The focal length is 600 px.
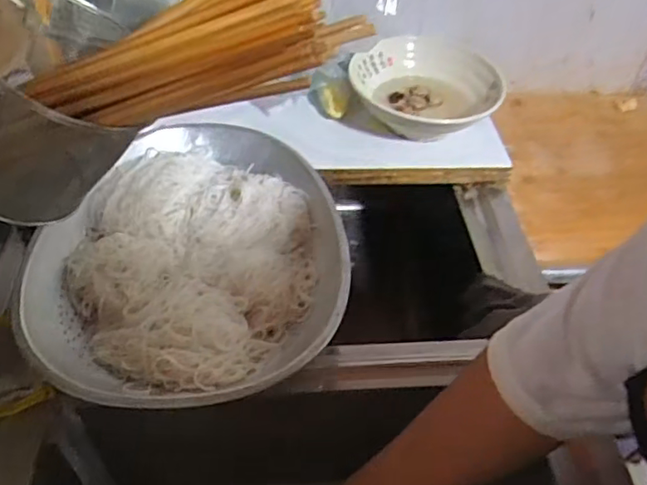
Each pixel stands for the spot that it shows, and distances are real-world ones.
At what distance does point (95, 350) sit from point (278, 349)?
16.8 centimetres

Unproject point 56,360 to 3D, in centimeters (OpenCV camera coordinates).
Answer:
(-22.4, 10.0, 50.1)

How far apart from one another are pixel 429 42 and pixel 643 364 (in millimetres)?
605

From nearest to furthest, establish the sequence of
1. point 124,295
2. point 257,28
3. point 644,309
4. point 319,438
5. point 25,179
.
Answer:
point 644,309 → point 257,28 → point 25,179 → point 124,295 → point 319,438

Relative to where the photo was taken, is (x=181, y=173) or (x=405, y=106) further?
(x=405, y=106)

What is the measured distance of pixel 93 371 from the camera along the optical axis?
1.692 feet

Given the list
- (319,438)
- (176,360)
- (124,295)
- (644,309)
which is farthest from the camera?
(319,438)

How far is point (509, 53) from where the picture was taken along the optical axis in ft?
3.086

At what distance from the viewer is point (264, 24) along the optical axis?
0.369 meters

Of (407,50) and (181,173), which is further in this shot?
(407,50)

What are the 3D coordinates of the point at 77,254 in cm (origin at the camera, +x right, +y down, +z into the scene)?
(-24.7, 1.2, 59.8)

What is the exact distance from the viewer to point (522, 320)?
40.7cm

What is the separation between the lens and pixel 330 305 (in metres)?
0.575

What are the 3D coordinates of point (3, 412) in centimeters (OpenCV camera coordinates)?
(-28.4, 15.1, 52.9)

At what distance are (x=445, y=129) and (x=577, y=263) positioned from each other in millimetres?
251

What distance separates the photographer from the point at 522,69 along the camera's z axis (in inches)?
38.35

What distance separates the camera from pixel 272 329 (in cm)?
58.6

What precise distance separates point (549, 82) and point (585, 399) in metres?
0.753

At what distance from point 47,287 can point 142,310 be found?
0.354ft

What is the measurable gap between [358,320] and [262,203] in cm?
30.4

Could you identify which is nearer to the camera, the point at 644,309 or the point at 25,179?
the point at 644,309

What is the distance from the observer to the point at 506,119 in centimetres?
96.5

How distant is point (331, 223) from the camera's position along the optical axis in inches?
25.68
